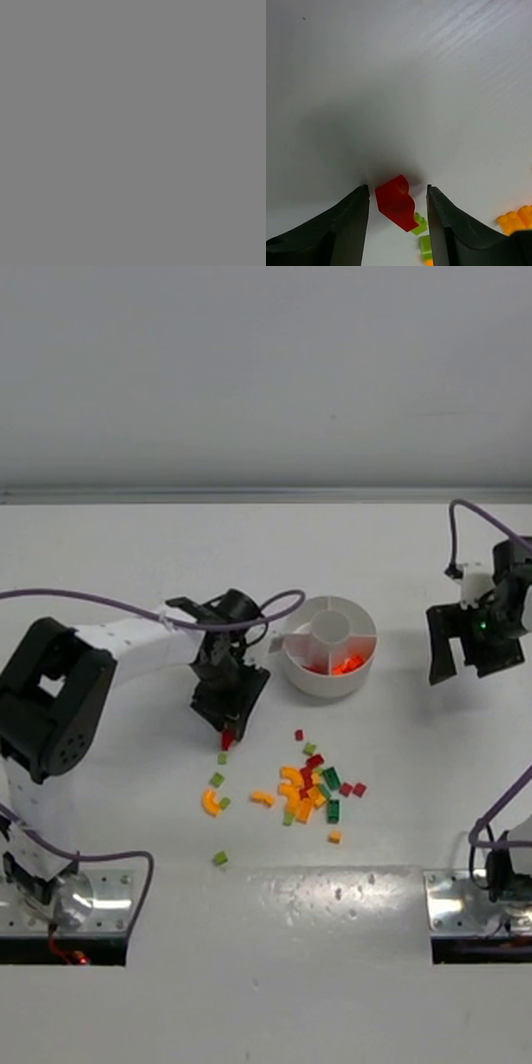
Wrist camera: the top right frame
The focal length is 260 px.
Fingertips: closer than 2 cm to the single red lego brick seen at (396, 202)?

Yes.

